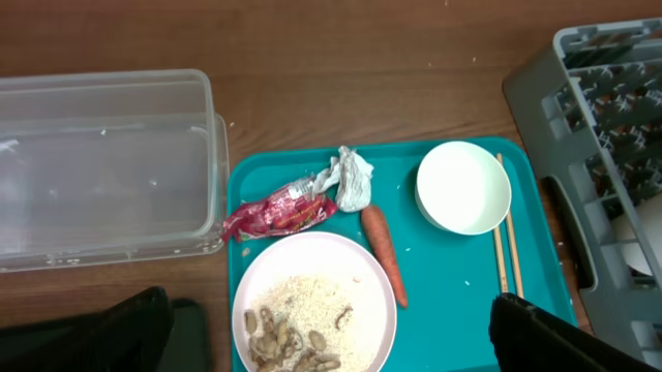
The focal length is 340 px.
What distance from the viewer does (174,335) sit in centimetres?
38.0

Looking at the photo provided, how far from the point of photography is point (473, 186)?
1.439 ft

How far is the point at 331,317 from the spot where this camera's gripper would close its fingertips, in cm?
31.6

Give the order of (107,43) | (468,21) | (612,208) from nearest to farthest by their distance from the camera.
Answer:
(612,208) < (107,43) < (468,21)

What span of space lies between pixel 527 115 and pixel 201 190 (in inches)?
18.22

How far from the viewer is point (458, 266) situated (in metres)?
0.430

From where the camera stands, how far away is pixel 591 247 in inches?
16.24

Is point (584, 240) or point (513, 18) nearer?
point (584, 240)

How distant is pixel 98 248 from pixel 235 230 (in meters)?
0.131

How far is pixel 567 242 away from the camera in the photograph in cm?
45.3

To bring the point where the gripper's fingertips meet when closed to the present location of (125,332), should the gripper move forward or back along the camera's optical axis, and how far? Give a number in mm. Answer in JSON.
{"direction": "back", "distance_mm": 20}

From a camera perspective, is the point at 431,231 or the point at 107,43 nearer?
the point at 431,231

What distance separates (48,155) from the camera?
1.394ft

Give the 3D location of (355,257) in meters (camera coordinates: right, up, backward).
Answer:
(0.028, -0.086, -0.411)

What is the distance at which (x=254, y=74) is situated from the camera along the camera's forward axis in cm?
48.8

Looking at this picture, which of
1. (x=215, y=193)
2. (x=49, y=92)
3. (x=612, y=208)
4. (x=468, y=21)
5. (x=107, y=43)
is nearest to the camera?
(x=215, y=193)

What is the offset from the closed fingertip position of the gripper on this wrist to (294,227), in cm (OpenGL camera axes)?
(-4.4, -1.5, -31.1)

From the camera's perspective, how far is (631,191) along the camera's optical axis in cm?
46.3

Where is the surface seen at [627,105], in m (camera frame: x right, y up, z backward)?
(0.431, 0.119, -0.486)

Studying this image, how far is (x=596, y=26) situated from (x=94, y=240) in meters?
0.687

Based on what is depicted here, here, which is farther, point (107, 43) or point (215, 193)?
point (107, 43)

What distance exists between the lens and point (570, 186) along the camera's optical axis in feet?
1.406

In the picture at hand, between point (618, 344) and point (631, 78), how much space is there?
37.6 centimetres

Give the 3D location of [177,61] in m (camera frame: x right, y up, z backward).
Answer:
(-0.224, 0.182, -0.484)

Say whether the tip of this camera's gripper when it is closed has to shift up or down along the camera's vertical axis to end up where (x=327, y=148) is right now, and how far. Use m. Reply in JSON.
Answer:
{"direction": "up", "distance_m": 0.085}

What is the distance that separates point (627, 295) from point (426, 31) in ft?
1.460

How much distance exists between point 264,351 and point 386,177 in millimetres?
260
